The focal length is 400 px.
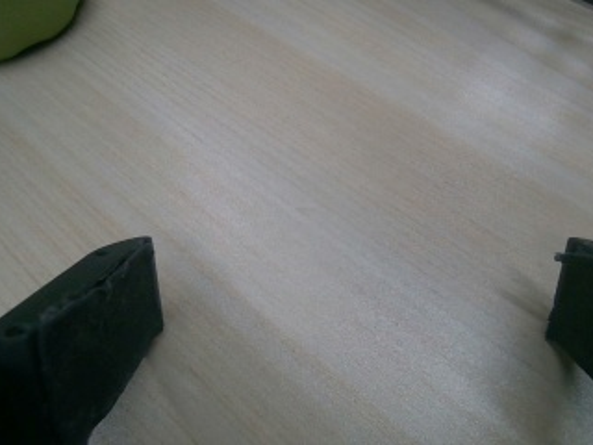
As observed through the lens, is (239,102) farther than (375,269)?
Yes

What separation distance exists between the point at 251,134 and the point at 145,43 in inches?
2.24

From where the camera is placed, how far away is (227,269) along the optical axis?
0.106 meters

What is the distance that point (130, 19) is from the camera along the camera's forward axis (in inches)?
5.91

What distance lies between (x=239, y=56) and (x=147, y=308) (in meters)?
0.096

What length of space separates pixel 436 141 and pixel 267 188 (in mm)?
53

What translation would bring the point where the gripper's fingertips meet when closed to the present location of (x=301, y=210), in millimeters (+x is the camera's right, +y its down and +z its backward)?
(-13, -10, -1)

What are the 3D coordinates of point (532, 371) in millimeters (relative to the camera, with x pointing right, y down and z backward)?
(55, 35, -91)

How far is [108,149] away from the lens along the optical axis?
124mm

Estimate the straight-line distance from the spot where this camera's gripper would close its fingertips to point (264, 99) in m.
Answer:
0.056

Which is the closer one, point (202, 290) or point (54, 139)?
point (202, 290)

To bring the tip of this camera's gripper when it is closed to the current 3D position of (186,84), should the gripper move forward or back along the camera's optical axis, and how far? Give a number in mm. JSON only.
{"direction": "forward", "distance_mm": 23}

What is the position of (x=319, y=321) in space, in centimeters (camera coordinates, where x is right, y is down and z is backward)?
(0.6, 2.4, -9.8)

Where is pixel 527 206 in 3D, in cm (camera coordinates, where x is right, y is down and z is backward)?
(6.5, -0.4, -10.9)

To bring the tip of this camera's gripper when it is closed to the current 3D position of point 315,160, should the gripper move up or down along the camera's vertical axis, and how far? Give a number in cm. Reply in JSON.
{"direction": "up", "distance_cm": 2.5}

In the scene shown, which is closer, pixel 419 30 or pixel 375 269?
pixel 375 269

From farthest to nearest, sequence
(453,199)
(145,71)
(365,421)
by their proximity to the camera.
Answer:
(145,71)
(453,199)
(365,421)

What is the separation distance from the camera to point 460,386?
90mm

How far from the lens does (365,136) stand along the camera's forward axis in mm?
122

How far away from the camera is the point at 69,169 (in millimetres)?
122

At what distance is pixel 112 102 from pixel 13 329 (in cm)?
9.7

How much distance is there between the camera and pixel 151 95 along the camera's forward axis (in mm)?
133

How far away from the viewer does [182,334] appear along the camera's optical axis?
0.099m

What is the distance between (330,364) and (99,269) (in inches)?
2.14

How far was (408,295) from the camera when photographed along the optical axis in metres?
0.100

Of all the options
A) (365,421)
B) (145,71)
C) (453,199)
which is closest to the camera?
(365,421)

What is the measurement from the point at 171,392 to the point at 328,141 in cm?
7.9
